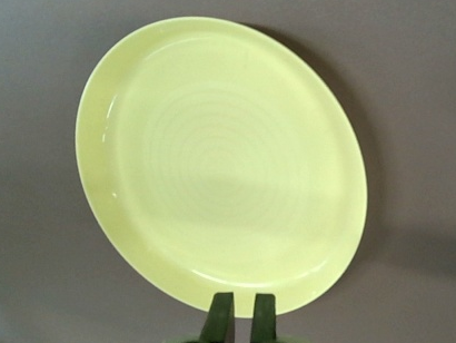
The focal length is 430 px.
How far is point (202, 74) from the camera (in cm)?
24.0
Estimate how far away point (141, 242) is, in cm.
28.8
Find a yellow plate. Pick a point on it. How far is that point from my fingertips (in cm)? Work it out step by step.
Where the fingertips would meet: at (245, 321), depth ≈ 16.4 cm
Yellow plate: at (220, 159), depth ≈ 25.6 cm
Ahead = object depth - fingertip depth = 25.6 - 16.4 = 9.2 cm
Right of the fingertips ≈ -2.1 cm
Down from the fingertips ≈ -6.2 cm
Total distance = √(ahead² + right² + down²) = √(9.2² + (-2.1)² + (-6.2)²) = 11.3 cm
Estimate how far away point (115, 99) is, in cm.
26.0
